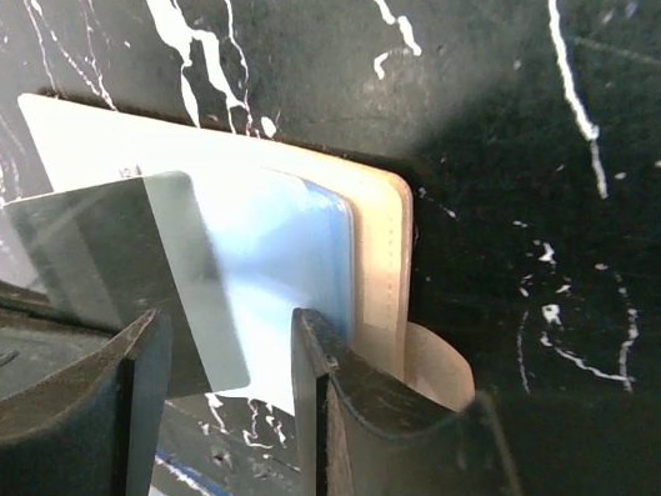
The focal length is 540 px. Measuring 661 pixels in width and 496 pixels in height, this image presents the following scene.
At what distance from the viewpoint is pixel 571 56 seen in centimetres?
8.6

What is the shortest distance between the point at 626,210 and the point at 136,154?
12.6cm

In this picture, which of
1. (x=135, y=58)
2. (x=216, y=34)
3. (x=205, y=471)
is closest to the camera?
(x=216, y=34)

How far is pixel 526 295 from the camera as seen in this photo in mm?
112

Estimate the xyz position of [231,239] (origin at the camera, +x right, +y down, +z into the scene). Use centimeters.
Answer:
(-2.7, -0.2, 14.5)

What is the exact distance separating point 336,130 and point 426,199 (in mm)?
24

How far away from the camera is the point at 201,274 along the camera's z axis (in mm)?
160

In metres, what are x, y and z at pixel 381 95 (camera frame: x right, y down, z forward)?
(0.009, -0.029, 0.107)

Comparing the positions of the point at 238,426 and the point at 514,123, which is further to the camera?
the point at 238,426

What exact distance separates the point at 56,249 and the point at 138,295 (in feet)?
0.092

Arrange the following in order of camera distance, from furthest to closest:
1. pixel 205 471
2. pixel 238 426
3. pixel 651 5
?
pixel 205 471 → pixel 238 426 → pixel 651 5

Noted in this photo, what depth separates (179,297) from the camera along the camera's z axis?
166 millimetres

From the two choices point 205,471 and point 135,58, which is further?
point 205,471

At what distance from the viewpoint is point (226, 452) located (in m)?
0.267

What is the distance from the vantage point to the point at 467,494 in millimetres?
41

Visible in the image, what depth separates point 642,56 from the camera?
81 millimetres

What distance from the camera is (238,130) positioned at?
13.6 cm

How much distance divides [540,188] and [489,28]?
1.11 inches

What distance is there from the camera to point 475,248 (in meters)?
0.113

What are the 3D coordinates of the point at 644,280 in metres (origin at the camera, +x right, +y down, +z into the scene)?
(0.052, 0.005, 0.097)

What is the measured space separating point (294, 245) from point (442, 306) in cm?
3.7

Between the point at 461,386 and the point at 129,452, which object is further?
the point at 461,386

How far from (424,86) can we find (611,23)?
3.0cm
